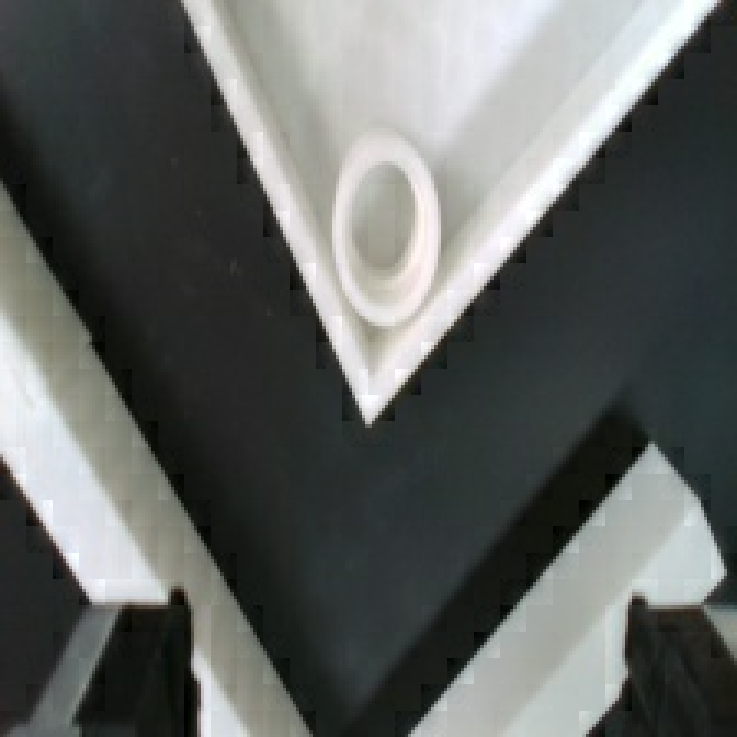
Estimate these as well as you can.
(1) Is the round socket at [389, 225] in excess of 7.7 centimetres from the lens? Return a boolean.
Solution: true
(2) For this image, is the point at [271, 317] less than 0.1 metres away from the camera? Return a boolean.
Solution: false
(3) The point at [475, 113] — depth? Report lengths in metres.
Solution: approx. 0.177 metres
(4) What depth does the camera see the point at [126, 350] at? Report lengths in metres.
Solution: approx. 0.188 metres
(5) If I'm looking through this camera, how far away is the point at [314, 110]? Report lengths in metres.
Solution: approx. 0.174 metres
